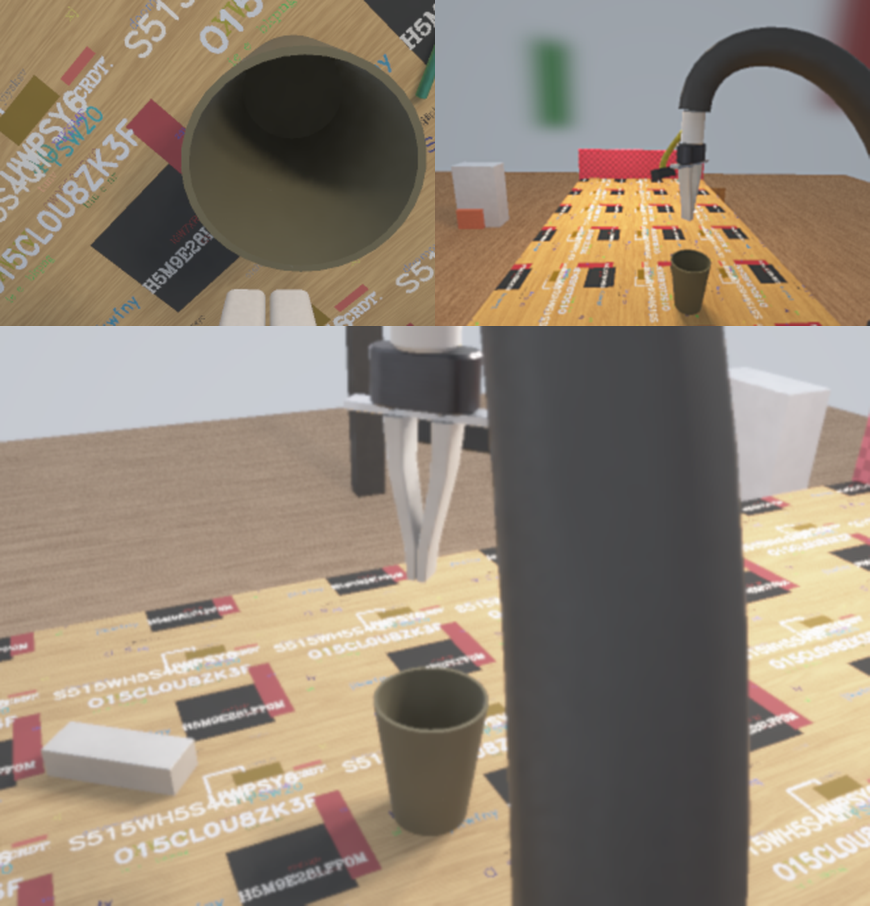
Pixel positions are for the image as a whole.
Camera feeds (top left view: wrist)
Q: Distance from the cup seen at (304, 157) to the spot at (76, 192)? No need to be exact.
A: About 15 cm, straight-line.
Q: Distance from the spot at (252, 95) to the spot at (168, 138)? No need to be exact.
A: About 6 cm, straight-line.
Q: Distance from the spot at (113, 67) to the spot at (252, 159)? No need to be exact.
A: About 10 cm, straight-line.
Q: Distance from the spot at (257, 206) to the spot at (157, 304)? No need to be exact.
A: About 16 cm, straight-line.
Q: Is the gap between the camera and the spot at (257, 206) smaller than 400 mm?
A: yes
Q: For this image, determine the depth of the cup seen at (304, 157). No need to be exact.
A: The cup seen at (304, 157) sits about 27 cm away.
